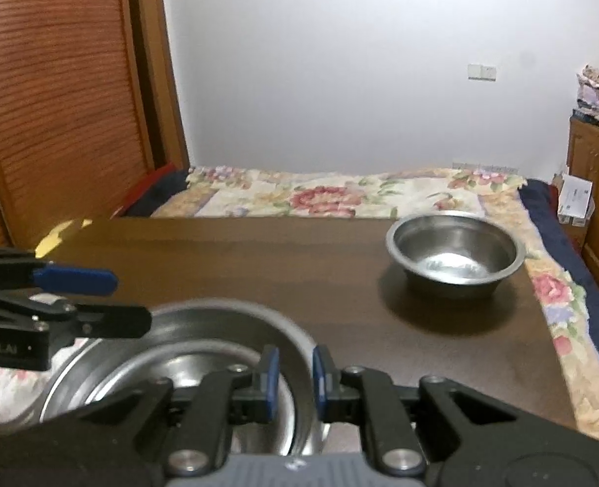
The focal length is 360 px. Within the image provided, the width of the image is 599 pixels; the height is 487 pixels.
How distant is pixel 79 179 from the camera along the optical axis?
42.16 inches

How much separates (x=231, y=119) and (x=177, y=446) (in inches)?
96.80

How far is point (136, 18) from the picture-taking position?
3.850 ft

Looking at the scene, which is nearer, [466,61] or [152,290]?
[152,290]

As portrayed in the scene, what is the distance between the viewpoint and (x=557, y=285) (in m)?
0.70

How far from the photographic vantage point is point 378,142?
2.12 m

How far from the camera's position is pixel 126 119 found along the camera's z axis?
4.140 feet

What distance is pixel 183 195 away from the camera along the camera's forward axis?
1.39 m

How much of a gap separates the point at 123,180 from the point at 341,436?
1349 millimetres

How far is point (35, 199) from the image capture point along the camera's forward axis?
0.90 meters

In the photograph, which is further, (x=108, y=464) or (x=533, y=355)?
(x=533, y=355)

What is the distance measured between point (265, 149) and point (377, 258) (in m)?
2.10

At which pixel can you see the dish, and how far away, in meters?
(197, 335), 0.201 meters

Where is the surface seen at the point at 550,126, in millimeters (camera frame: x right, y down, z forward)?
(1487, -728, 1717)

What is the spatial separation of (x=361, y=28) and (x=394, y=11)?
0.23 m

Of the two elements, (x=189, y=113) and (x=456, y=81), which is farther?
(x=189, y=113)

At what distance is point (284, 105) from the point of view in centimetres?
217.9

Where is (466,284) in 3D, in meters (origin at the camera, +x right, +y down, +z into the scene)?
(0.126, 0.029, 0.255)
